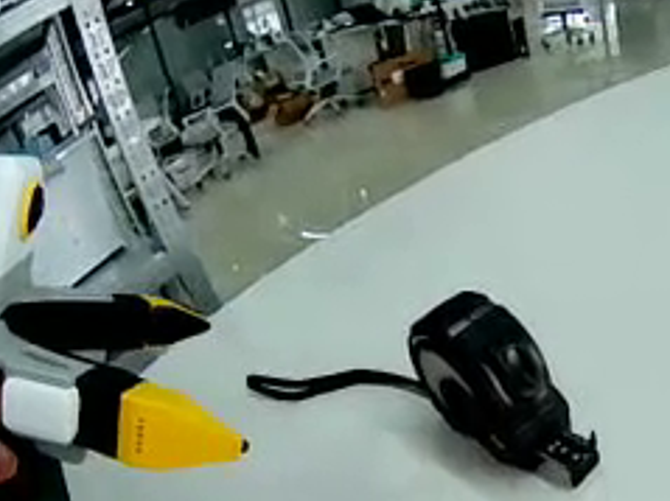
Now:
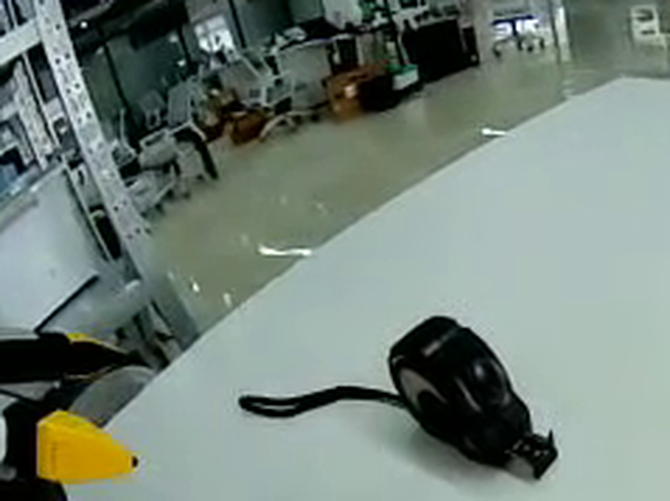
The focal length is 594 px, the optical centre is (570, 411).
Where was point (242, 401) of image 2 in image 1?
[250, 380]
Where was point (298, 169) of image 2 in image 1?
[342, 153]
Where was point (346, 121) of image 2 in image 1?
[392, 107]
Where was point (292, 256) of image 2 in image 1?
[327, 236]
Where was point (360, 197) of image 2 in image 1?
[402, 183]
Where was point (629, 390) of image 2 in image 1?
out of view
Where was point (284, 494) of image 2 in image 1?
[287, 485]
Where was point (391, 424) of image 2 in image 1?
[409, 413]
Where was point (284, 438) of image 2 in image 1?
[292, 423]
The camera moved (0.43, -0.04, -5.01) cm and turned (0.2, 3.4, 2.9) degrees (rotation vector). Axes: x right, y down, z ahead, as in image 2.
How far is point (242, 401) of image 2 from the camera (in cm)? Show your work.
Match in image 1: (250, 380)
Lens distortion: too large to triangulate
Depth by eye ≈ 47.1 cm
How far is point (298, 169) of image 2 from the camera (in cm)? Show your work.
Match in image 1: (342, 153)
Lens distortion: too large to triangulate
Depth by eye ≈ 358.7 cm
